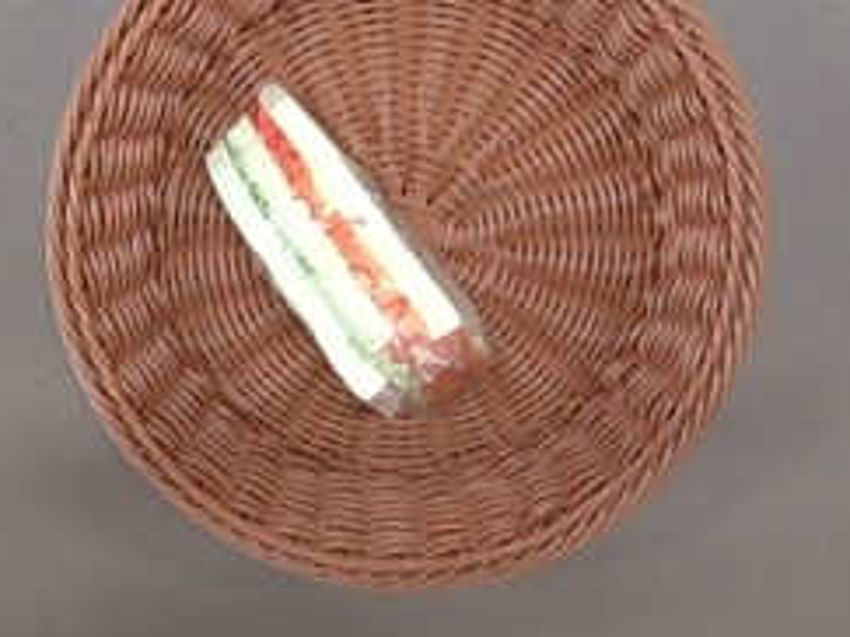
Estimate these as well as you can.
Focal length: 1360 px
When sorting by increasing size, is it an error if the sandwich comes later than the basket seen at (x=634, y=397)?
yes
Were the photo reflected across its vertical midline, where would the basket seen at (x=634, y=397) end up, right or left?
left
Which of the sandwich or the basket seen at (x=634, y=397) would be the wrong answer to 'which is smaller in real life?'
the basket
Is a left pan the correct fix for the basket seen at (x=634, y=397) being off-centre?
no
